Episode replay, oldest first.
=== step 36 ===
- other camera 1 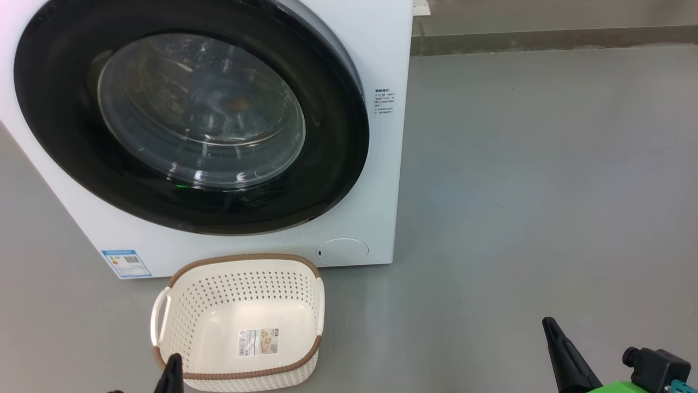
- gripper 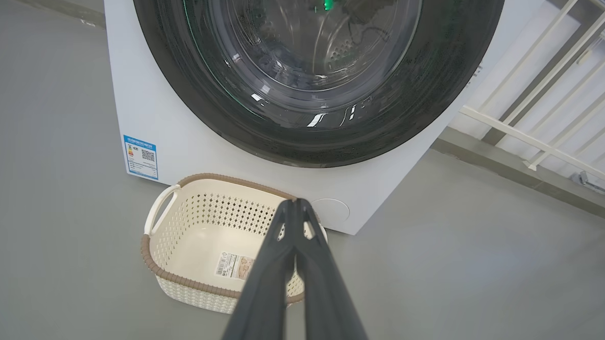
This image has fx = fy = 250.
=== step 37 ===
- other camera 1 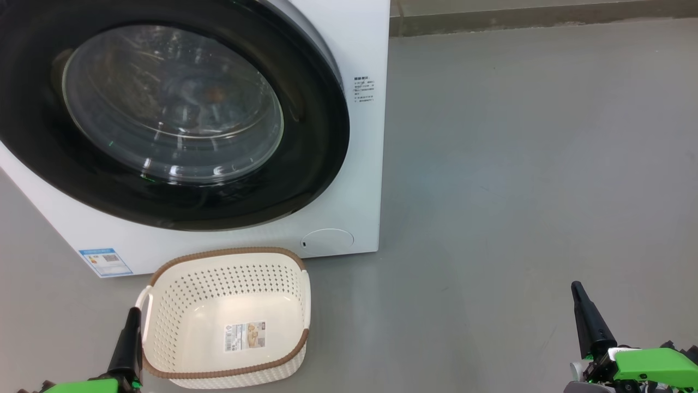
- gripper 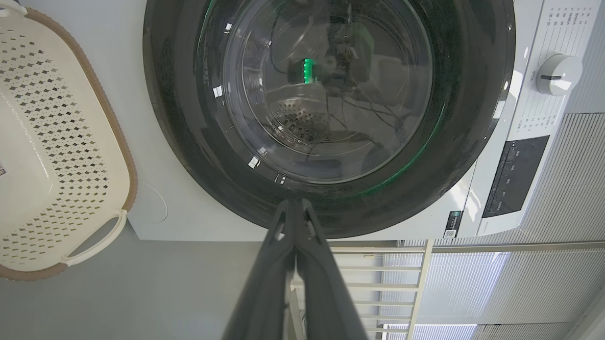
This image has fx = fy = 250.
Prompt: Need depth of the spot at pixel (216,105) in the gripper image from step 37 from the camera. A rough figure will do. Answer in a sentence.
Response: That's 34 cm.

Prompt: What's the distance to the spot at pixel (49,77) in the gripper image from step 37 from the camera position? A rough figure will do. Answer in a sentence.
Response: The depth is 32 cm.

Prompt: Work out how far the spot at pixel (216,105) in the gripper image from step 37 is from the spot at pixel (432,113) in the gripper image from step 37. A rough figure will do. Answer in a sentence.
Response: It comes to 29 cm.

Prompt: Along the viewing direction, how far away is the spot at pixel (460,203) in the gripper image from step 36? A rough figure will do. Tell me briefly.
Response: About 98 cm from the camera.

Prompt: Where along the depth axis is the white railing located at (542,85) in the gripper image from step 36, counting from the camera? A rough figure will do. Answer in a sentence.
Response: It's about 107 cm away.

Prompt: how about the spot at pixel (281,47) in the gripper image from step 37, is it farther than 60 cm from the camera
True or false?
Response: false

